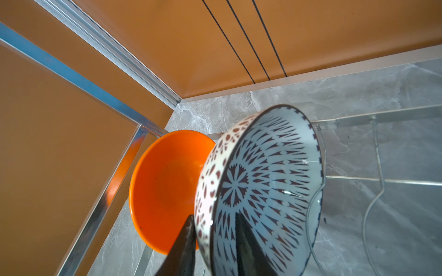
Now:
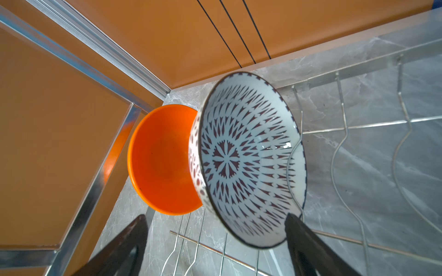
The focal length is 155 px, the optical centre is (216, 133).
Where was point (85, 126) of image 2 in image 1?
[94, 133]
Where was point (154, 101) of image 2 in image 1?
[164, 110]
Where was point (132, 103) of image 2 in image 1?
[139, 124]
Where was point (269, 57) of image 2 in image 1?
[285, 75]
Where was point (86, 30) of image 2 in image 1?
[102, 39]
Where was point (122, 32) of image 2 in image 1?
[136, 42]
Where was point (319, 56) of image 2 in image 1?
[342, 79]
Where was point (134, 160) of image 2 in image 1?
[137, 195]
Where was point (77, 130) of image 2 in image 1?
[86, 136]
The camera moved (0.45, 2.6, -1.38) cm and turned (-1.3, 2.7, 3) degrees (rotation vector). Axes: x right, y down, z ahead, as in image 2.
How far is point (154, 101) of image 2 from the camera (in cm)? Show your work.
Same point in image 1: (164, 110)
Lens distortion: small
Without the rotation = (164, 110) rotated by (1.3, -2.7, -3) degrees = (154, 109)
Disparity in y = 109 − 101 = 8 px, too small to triangulate
Estimated depth ≈ 58.5 cm
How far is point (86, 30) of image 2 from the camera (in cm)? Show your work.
Same point in image 1: (102, 39)
Lens distortion: small, but non-square pixels can throw off triangulation
Estimated depth ≈ 42.2 cm
